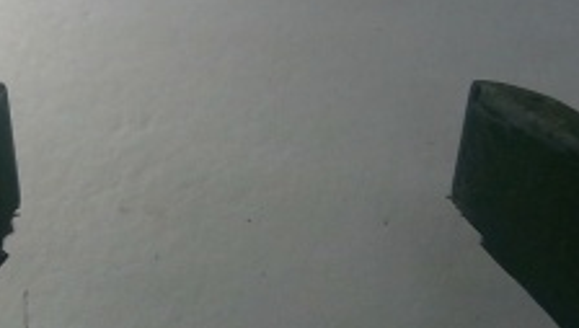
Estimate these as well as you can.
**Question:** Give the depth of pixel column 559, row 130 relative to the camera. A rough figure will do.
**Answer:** 0.08 m

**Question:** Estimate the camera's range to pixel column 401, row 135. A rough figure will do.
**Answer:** 0.13 m

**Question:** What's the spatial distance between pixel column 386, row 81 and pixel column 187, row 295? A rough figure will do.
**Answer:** 0.07 m

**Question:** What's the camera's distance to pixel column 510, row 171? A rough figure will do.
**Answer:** 0.09 m

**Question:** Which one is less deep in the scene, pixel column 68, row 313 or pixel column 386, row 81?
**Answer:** Pixel column 68, row 313

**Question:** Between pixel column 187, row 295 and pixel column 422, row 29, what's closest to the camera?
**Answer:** Pixel column 187, row 295

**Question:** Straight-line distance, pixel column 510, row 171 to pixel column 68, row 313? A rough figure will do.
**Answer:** 0.09 m

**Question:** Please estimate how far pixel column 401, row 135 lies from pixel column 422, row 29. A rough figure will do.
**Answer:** 0.03 m

